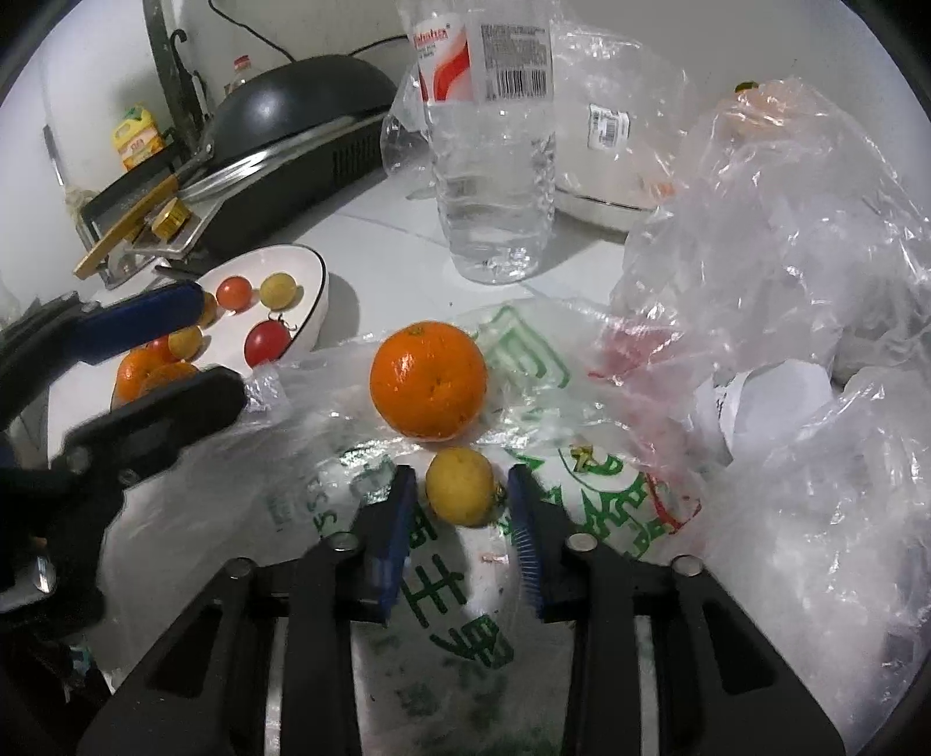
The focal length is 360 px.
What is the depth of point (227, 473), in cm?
14.4
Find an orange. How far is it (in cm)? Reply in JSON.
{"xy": [428, 380], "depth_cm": 11.8}
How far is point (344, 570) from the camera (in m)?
0.070
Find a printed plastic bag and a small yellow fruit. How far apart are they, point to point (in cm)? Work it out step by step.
Printed plastic bag: at (466, 611), depth: about 10.1 cm
Small yellow fruit: at (460, 486), depth: about 11.0 cm
Offset in the image plane: about 4.3 cm
Depth offset = 11.0 - 10.1 = 0.9 cm
Straight-line distance = sqrt(offset in the image plane^2 + depth offset^2) = sqrt(4.3^2 + 0.9^2) = 4.4 cm
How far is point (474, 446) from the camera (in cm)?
13.9
